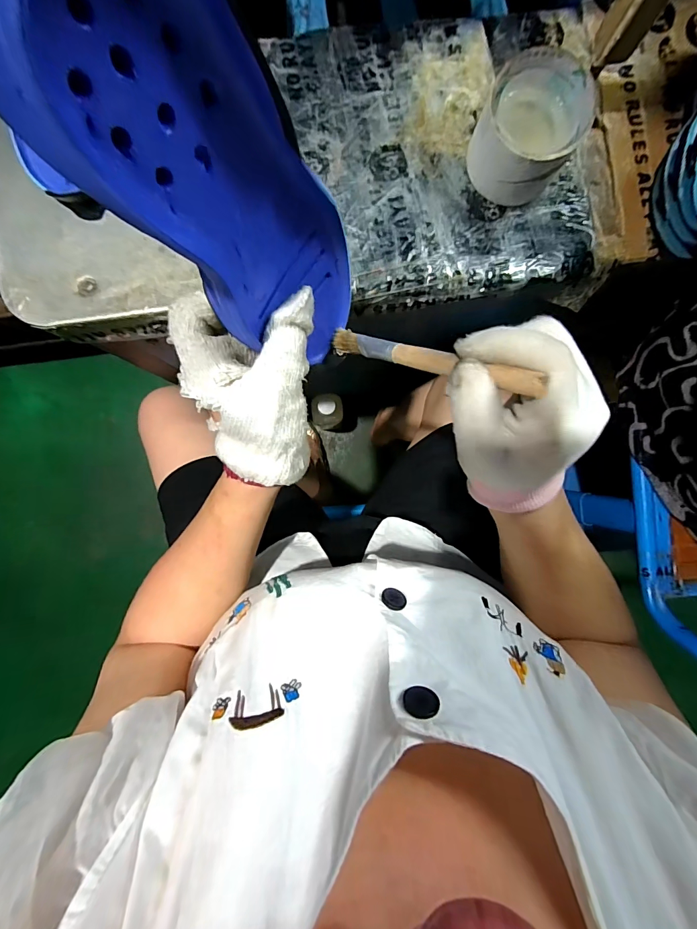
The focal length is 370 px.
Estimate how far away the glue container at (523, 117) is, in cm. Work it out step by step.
Opposite edges: (569, 52), (494, 203)
True span ≈ 13.7 cm
Span in the image = √((569 - 494)² + (203 - 52)²) = 169 px
Distance from the camera = focal length × true span / span in the image = 370 × 13.7 / 169 = 30.0 cm
